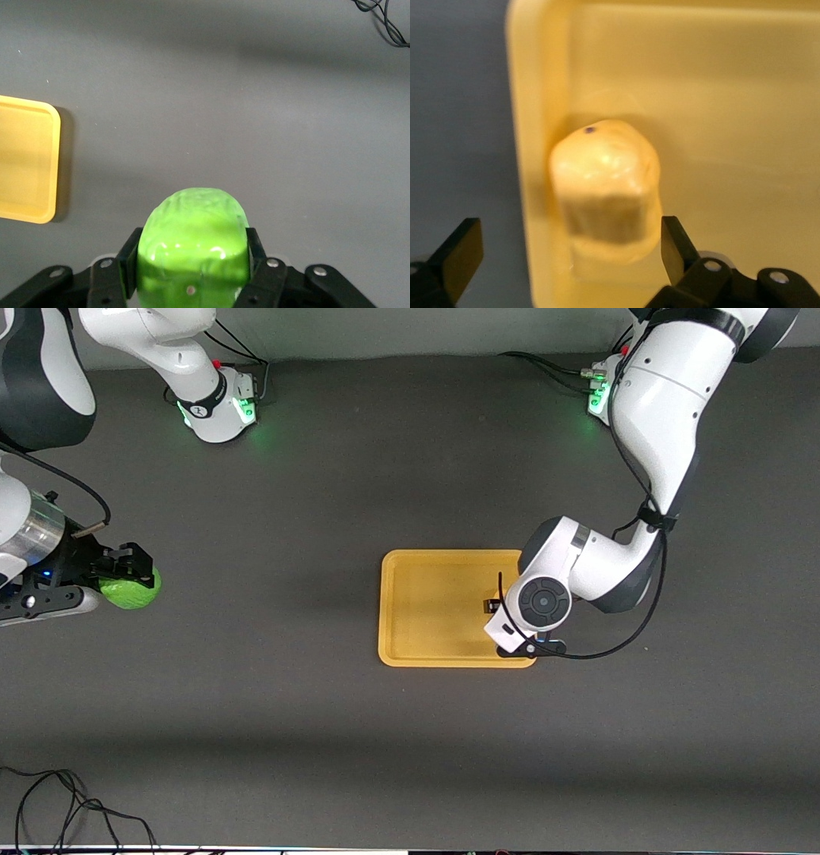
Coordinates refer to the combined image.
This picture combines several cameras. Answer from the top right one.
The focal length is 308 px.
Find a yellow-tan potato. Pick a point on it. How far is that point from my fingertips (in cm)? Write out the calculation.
Where the fingertips would meet: pixel (572, 237), depth: about 16.4 cm
Yellow-tan potato: pixel (605, 186), depth: about 15.5 cm
Forward = object depth - fingertip depth = 15.5 - 16.4 = -0.9 cm
Right of the fingertips: about 1.7 cm
Down from the fingertips: about -2.9 cm
Distance = sqrt(forward^2 + right^2 + down^2) = sqrt((-0.9)^2 + 1.7^2 + (-2.9)^2) = 3.5 cm
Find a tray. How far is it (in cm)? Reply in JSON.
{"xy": [733, 70], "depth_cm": 16.7}
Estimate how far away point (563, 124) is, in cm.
18.3
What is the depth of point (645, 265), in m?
0.234
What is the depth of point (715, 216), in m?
0.208
